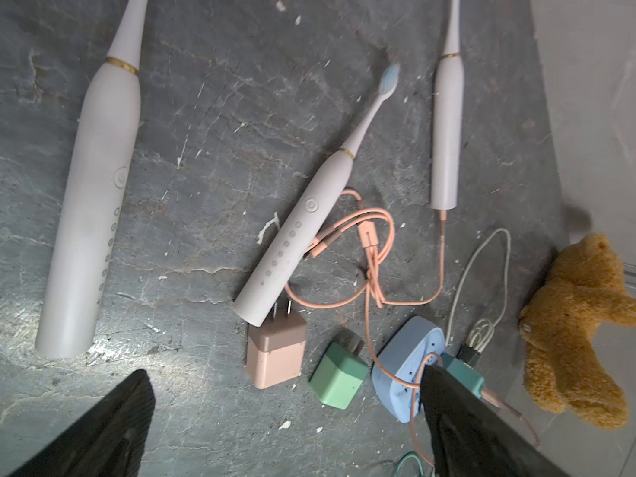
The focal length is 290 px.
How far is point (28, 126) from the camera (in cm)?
13.6
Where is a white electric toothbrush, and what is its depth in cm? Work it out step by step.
Location: (259, 294)
Endpoints: (244, 319), (398, 73)
Apparent size = sqrt((398 - 244)^2 + (319 - 73)^2) = 290 px
True size ≈ 20.8 cm
Depth = focal length * true size / apparent size = 290 * 20.8 / 290 = 20.8 cm
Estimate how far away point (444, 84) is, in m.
0.268
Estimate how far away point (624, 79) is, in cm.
36.2
